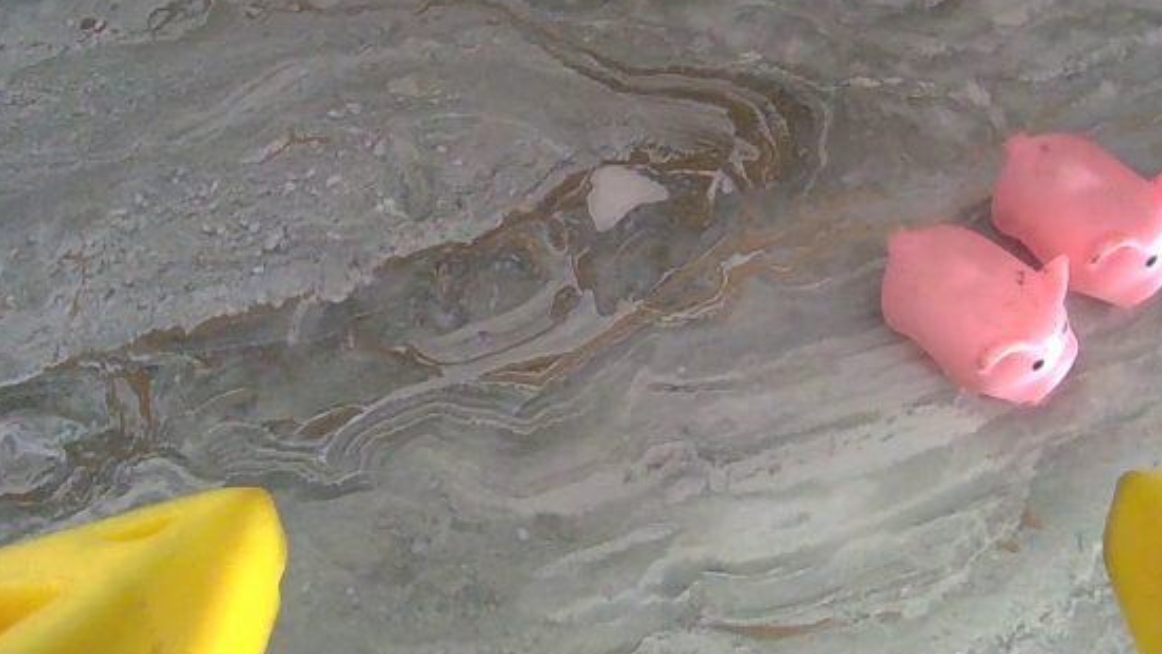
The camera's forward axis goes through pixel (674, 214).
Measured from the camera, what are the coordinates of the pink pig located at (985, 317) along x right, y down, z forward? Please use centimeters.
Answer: (6.8, 2.3, 18.1)
